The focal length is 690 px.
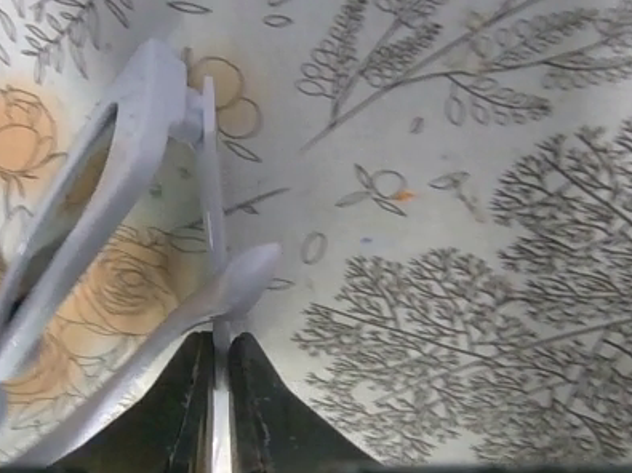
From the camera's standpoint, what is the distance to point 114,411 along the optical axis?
0.554 ft

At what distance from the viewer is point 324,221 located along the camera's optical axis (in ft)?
0.450

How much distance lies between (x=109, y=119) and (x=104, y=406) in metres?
0.076

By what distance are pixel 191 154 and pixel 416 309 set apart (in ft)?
0.180

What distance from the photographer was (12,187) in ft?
0.467

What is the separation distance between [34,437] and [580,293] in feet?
0.452

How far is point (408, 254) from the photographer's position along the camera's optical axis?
13.8 centimetres

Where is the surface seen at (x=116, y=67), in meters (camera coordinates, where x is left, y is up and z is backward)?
(0.038, 0.032, -0.127)

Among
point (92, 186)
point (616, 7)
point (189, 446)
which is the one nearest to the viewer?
point (189, 446)

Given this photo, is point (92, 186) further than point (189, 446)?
Yes

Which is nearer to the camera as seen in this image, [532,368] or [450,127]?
[450,127]

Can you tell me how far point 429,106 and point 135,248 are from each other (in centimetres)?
6.7

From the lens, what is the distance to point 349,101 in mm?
125

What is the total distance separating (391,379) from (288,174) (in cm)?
5.2

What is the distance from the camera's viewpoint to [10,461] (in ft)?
0.596

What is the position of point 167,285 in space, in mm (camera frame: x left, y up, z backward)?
(33, -11, -149)

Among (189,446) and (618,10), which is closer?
(189,446)

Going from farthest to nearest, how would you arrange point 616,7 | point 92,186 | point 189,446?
point 92,186, point 616,7, point 189,446

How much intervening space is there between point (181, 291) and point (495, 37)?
0.080 m

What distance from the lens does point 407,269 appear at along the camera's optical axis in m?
0.140

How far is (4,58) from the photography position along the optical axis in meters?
0.129

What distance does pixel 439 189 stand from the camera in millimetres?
131

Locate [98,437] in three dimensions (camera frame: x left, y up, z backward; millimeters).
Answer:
(28, -26, -85)
